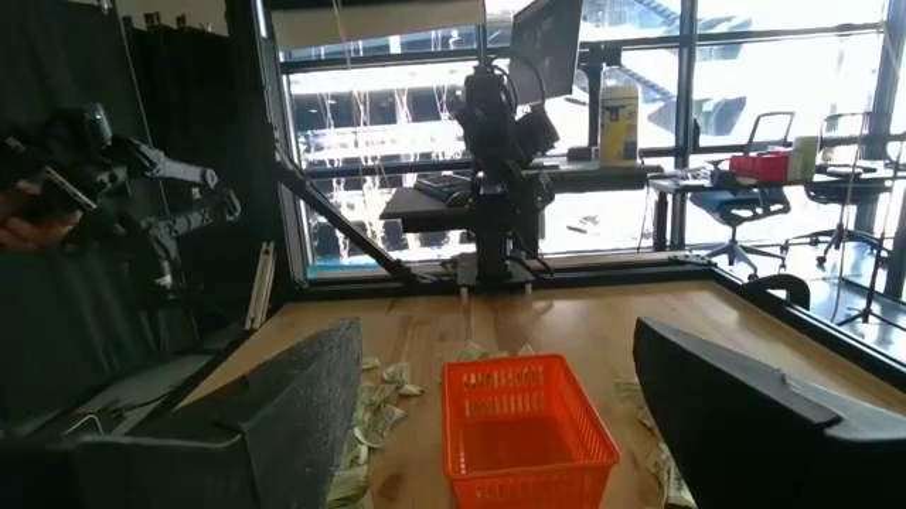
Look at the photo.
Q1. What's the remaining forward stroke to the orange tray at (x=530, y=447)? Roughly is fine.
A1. approximately 21cm

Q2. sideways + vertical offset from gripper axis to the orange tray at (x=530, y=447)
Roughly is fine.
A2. right 5cm / down 23cm

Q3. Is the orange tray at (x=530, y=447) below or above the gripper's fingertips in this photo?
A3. below

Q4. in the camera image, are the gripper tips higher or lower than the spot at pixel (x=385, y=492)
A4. higher

